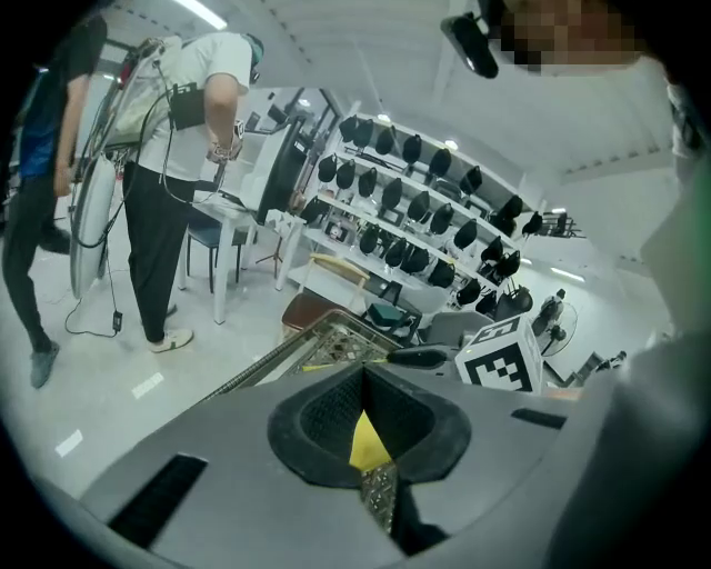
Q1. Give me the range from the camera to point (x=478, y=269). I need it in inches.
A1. 55.9 in

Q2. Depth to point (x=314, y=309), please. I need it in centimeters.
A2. 92.6 cm

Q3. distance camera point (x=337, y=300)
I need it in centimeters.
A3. 163.1 cm

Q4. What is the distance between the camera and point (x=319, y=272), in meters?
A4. 1.984 m

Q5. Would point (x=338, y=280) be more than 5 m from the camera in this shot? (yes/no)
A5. No

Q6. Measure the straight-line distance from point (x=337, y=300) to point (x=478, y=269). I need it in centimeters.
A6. 141.5 cm

